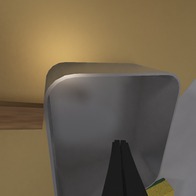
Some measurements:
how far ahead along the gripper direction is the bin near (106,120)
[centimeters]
7.1 centimeters

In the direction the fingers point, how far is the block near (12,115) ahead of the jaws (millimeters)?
18 millimeters

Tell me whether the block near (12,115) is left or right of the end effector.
left

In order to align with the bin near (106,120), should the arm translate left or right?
left

